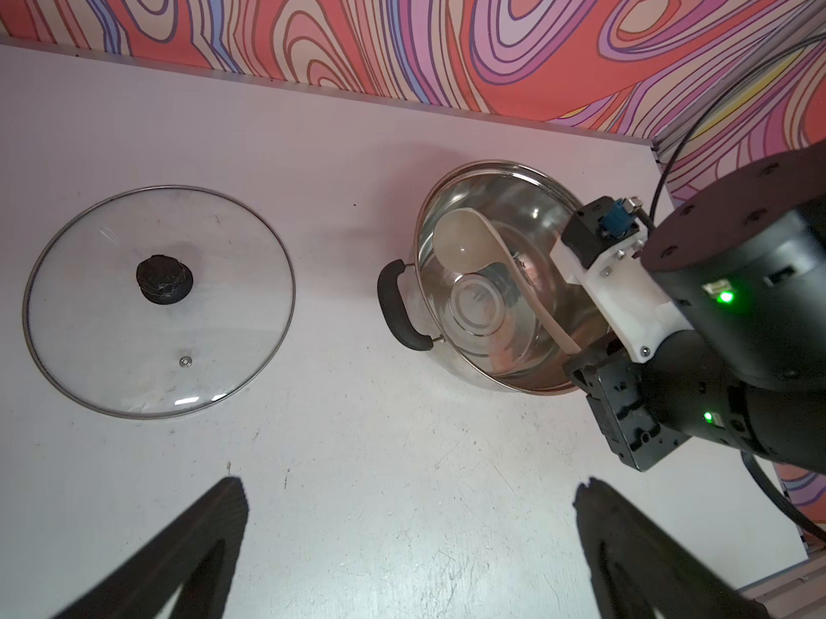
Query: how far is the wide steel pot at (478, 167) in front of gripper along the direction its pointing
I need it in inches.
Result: 14.3
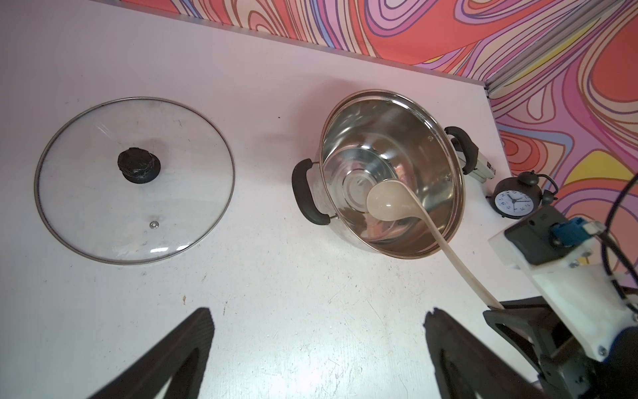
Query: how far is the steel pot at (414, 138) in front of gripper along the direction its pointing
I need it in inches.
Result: 13.9
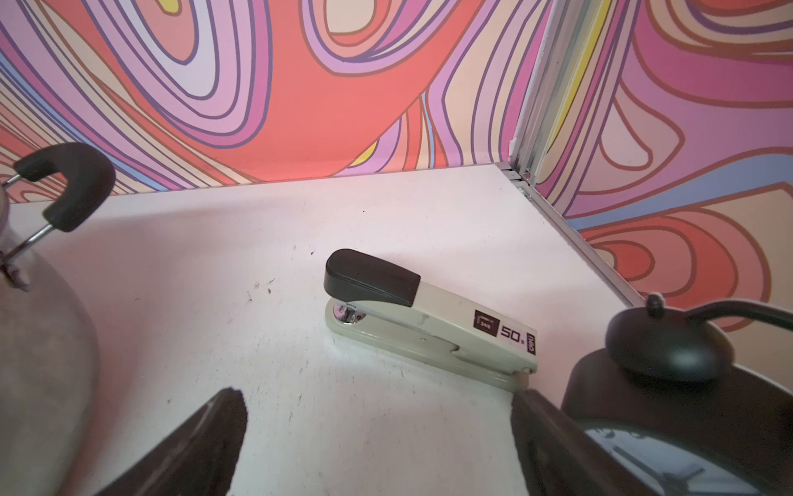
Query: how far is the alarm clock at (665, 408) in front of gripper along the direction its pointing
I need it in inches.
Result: 0.3
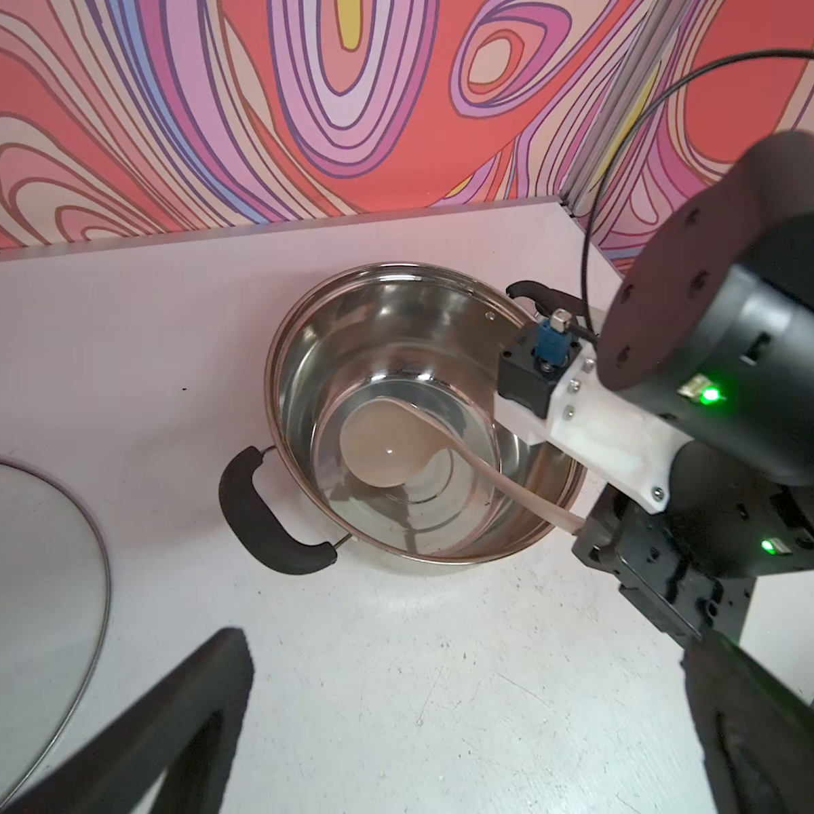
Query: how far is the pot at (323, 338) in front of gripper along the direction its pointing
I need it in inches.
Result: 12.0
